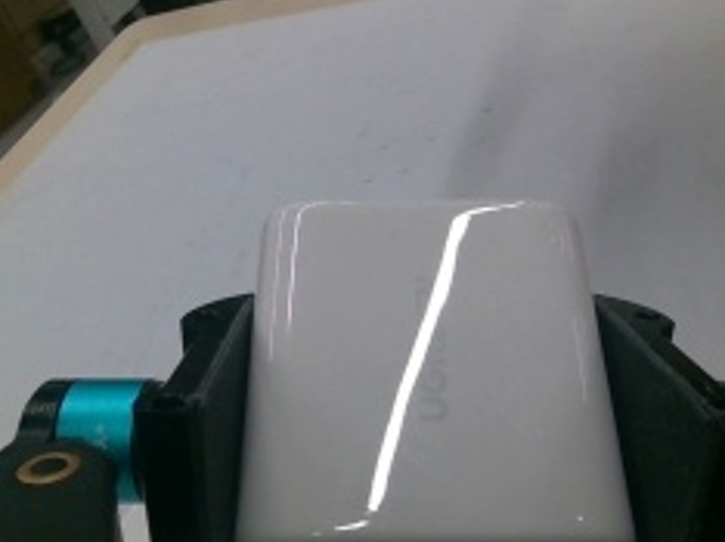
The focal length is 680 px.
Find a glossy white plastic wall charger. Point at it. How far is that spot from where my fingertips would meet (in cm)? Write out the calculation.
Where the fingertips would meet: at (417, 385), depth ≈ 11.4 cm
Glossy white plastic wall charger: at (435, 447), depth ≈ 8.3 cm
Ahead = object depth - fingertip depth = 8.3 - 11.4 = -3.1 cm
Right of the fingertips ≈ 0.0 cm
Down from the fingertips ≈ 0.6 cm
Total distance = √(ahead² + right² + down²) = √((-3.1)² + 0.0² + 0.6²) = 3.2 cm
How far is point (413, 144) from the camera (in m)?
0.357
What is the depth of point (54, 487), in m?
0.067
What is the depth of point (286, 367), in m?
0.091
